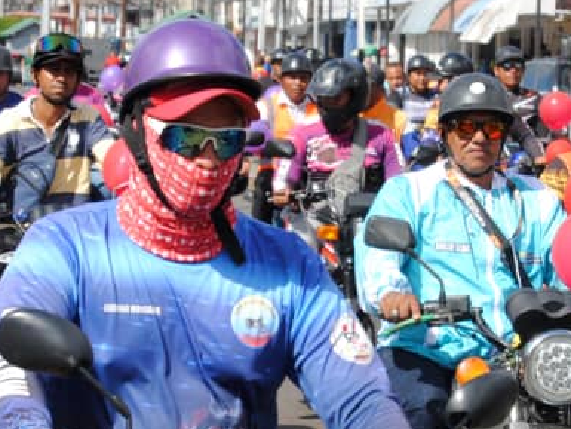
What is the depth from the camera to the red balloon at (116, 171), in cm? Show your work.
Edges: (124, 141), (109, 192)
Actual size across the view ≈ 21.6 cm
Size in the image = √((124 - 109)² + (192 - 141)²) = 53 px
Focal length ≈ 2040 px
Depth = focal length × actual size / size in the image = 2040 × 21.6 / 53 = 831.4 cm
